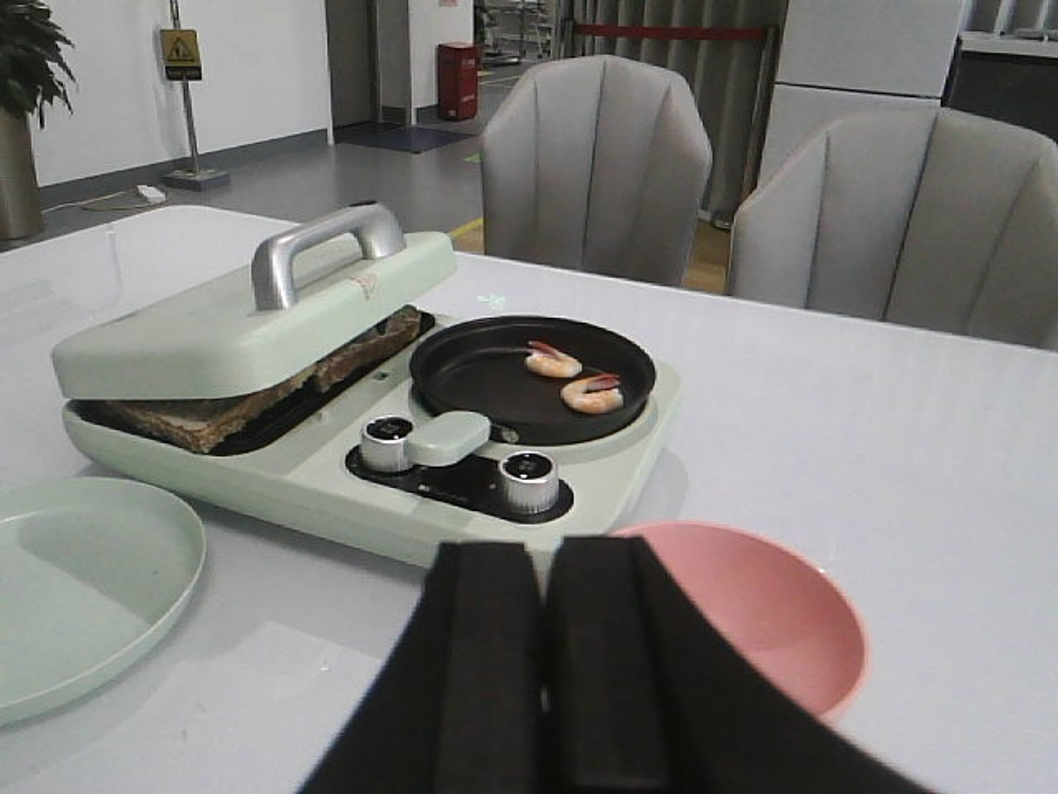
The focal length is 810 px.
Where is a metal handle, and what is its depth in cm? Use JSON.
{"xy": [372, 224], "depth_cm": 54.2}
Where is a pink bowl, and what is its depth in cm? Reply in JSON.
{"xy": [762, 594], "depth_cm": 40.0}
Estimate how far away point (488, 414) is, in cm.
48.0
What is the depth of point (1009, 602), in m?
0.47
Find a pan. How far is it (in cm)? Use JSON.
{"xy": [468, 368], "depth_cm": 58.3}
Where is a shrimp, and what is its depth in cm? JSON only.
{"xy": [589, 396], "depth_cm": 53.5}
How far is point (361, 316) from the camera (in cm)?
50.8
